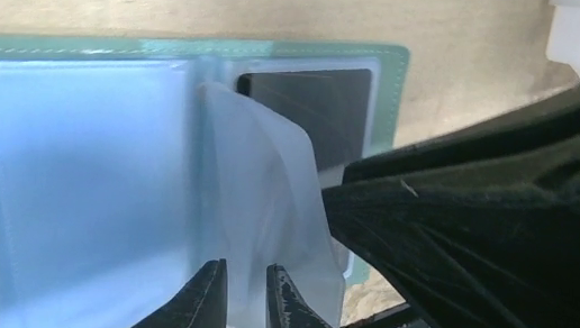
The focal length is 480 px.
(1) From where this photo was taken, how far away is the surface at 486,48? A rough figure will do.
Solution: 22 centimetres
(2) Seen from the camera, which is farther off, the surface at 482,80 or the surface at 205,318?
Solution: the surface at 482,80
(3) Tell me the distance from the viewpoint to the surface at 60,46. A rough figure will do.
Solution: 13 centimetres
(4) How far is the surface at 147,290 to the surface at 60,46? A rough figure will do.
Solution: 8 centimetres
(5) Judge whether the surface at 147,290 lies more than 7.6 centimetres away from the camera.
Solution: yes
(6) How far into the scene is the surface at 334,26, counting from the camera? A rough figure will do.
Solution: 17 centimetres
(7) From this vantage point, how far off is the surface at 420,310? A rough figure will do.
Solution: 13 centimetres
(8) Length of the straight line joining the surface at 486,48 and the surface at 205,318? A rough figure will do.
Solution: 18 centimetres
